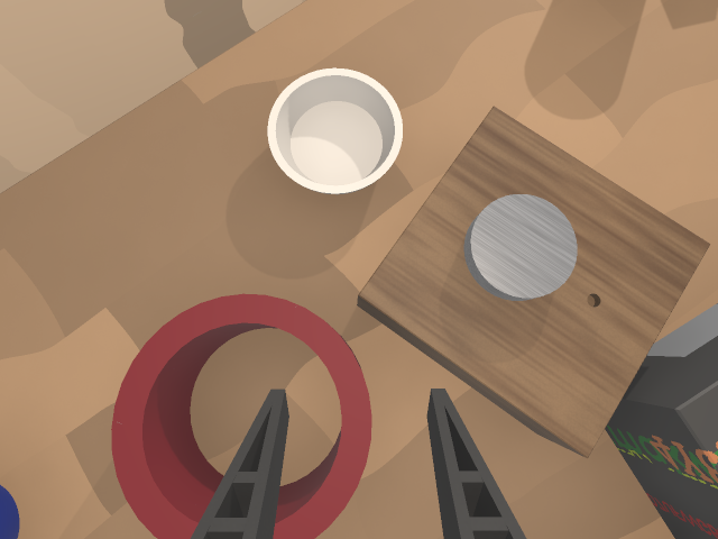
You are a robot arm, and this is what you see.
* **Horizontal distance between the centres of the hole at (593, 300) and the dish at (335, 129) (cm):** 14
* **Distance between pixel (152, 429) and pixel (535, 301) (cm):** 16
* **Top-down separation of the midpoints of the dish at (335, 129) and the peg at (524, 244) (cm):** 10
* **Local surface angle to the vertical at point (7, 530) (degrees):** 19
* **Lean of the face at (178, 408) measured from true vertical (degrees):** 0
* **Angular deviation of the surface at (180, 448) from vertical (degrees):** 0
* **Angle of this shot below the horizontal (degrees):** 80
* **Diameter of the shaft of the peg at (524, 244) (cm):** 4
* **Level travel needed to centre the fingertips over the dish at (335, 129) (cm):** 12
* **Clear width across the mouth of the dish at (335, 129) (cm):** 6
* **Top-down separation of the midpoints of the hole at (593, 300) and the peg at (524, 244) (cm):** 4
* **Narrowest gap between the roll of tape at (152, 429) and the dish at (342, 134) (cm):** 6
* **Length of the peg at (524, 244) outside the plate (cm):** 1
